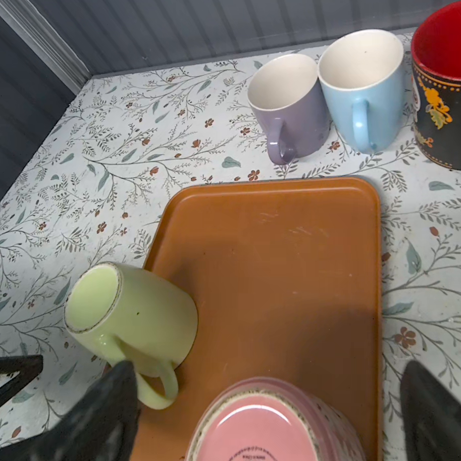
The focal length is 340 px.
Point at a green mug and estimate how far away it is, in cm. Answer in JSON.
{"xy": [130, 315], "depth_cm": 27.8}
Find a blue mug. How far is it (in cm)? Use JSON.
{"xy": [348, 77], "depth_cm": 37.5}
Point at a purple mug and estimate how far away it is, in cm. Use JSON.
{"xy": [294, 125], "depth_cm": 37.5}
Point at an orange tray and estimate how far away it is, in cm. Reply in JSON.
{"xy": [271, 250], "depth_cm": 36.5}
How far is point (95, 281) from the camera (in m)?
0.292
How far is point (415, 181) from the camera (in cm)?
35.5
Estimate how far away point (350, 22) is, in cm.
53.8
